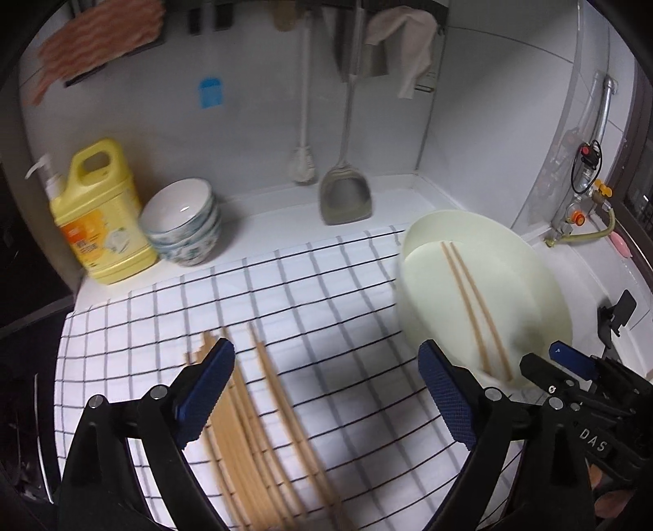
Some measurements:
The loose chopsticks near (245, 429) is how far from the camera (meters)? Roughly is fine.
0.21
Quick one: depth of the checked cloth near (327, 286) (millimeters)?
336
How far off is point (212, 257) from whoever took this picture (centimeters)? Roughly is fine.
36
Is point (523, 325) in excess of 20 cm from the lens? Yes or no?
yes
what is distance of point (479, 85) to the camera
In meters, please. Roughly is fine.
0.28
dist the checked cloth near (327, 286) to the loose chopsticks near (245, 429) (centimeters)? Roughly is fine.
21
